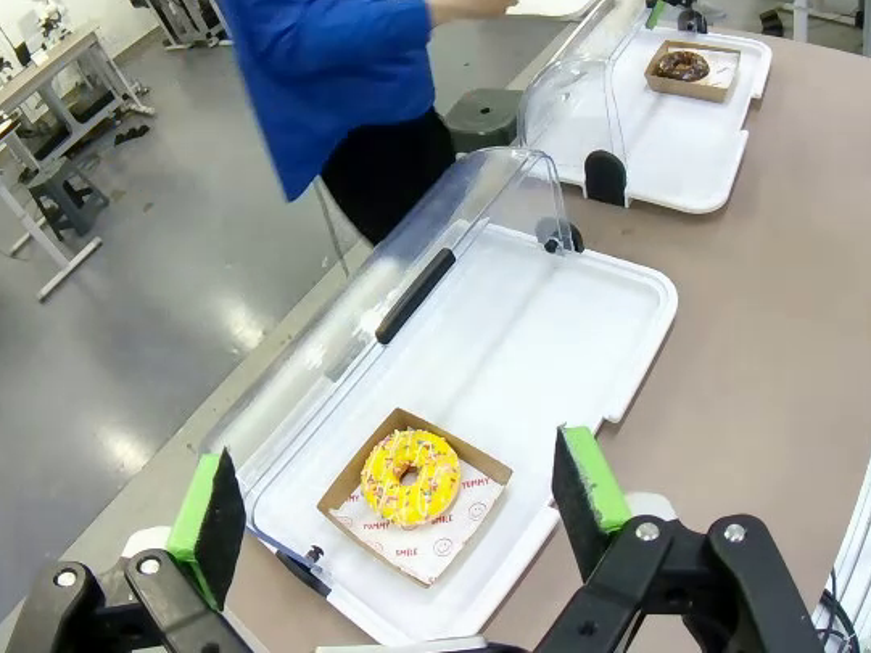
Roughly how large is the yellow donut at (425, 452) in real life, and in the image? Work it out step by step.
True span ≈ 9.1 cm
Edges: (377, 511), (446, 442)
Apparent span = sqrt((446 - 377)^2 + (511 - 442)^2) = 98 px
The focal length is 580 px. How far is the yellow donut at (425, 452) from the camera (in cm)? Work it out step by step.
Distance from the camera = focal length * true span / apparent span = 580 * 9.1 / 98 = 53.9 cm
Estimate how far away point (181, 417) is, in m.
1.984
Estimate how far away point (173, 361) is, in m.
2.193
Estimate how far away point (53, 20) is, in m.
4.135
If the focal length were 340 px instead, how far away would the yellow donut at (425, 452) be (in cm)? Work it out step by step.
Distance from the camera = focal length * true span / apparent span = 340 * 9.1 / 98 = 31.6 cm
